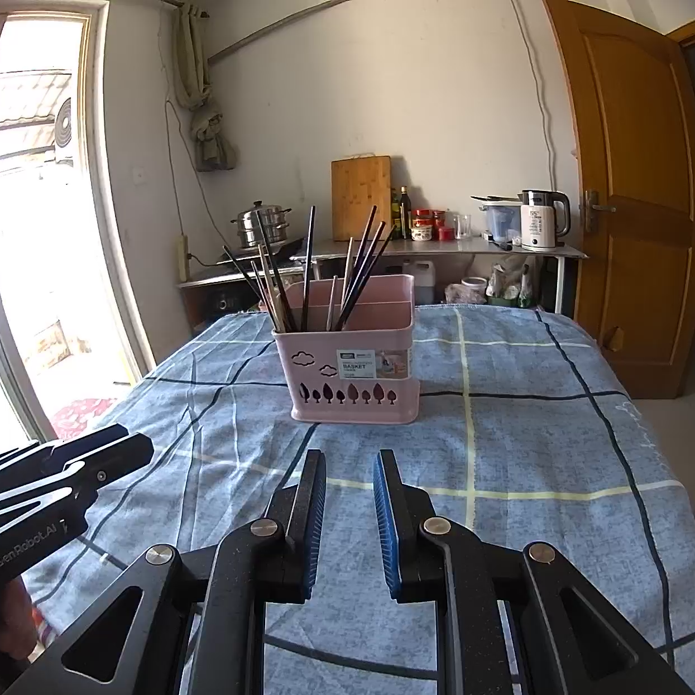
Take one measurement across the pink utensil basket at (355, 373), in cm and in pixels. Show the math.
Real span ≈ 13.8 cm
Edges: (279, 356), (410, 348)
Span in the image = sqrt((410 - 279)^2 + (356 - 348)^2) = 131 px
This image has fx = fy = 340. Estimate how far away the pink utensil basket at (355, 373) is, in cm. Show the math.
Distance = focal length * real span / span in the image = 340 * 13.8 / 131 = 35.8 cm
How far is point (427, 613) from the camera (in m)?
0.181
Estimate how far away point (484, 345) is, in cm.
50.6
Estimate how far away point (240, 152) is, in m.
1.585
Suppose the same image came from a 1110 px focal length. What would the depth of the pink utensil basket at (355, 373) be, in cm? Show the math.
Distance = focal length * real span / span in the image = 1110 * 13.8 / 131 = 116.9 cm
